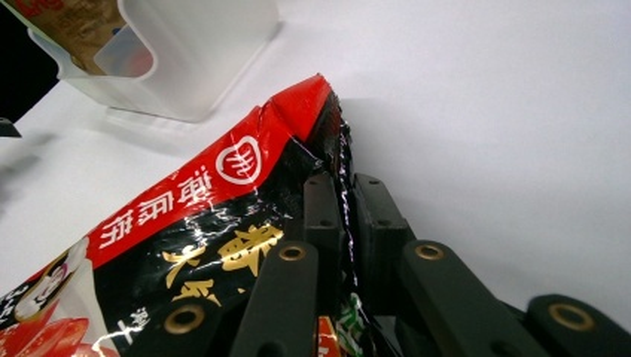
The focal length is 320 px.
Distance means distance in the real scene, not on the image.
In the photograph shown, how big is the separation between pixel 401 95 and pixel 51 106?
0.547 m

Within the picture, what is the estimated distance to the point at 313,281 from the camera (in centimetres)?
6.2

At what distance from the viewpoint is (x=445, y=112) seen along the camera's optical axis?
149mm

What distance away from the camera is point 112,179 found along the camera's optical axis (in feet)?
0.866

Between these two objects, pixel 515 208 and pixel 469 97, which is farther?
pixel 469 97

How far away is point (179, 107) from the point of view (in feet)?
0.784

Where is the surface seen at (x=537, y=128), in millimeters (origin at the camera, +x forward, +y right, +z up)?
(125, 87, 20)

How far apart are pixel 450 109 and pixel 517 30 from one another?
0.056 m

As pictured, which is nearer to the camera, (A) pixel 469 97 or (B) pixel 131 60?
(A) pixel 469 97

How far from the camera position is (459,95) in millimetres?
151

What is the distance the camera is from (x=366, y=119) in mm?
170

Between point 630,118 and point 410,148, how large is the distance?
75 mm

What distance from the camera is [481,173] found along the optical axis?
0.125 metres

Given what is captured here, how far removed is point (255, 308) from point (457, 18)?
195 millimetres

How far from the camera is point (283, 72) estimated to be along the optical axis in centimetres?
23.7

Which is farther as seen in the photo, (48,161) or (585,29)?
(48,161)

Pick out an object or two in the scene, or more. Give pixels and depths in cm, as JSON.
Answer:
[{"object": "bin", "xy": [192, 51], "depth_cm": 22.1}, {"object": "packet", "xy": [223, 223], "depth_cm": 13.7}]

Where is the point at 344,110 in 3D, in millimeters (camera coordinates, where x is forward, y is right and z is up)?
(182, 17, 39)
